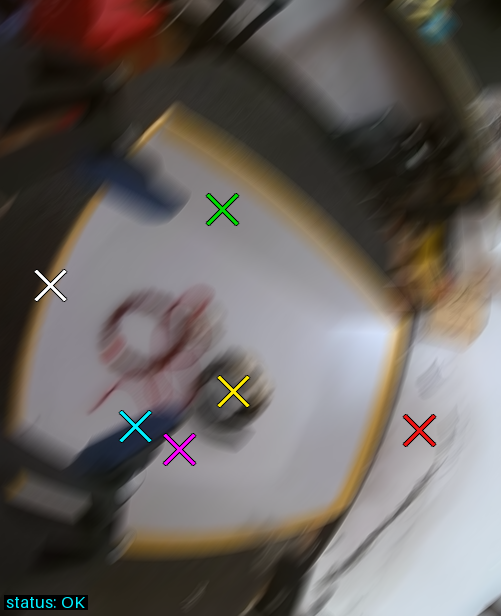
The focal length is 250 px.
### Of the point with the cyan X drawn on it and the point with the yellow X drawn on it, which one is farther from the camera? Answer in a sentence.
The point with the yellow X drawn on it is further.

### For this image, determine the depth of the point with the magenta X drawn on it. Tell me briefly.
About 21.0 cm from the camera.

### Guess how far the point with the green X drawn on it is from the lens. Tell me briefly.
Roughly 18.1 cm from the viewpoint.

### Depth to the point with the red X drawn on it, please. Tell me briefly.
About 107.2 cm from the camera.

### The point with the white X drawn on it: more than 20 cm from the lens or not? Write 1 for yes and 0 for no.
0

